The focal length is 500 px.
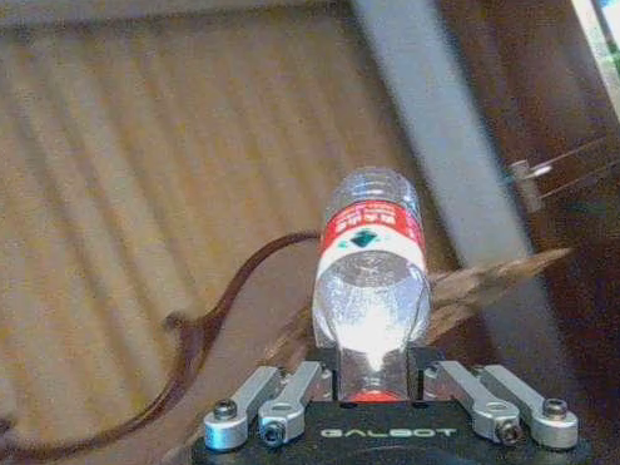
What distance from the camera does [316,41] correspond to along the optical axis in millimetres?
2571

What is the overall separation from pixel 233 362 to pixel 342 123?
1.427 meters

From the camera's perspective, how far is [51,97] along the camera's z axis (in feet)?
6.289

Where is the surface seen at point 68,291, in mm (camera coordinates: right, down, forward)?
(-855, 210, 1808)

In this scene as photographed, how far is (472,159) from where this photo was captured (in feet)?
6.902

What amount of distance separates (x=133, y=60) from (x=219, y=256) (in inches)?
34.81

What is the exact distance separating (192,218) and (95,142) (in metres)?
0.457

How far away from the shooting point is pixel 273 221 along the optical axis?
2247 millimetres

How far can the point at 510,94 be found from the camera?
2038 mm

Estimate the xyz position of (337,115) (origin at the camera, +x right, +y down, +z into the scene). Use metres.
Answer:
(0.143, -0.593, 2.524)

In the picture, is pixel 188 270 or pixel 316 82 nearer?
pixel 188 270

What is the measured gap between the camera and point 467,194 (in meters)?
2.193

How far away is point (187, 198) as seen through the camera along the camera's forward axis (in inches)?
82.12

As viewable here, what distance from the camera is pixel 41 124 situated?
1.879 metres

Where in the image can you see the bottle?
[372,266]

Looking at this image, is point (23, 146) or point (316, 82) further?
point (316, 82)

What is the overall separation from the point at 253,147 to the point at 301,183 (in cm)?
27.6
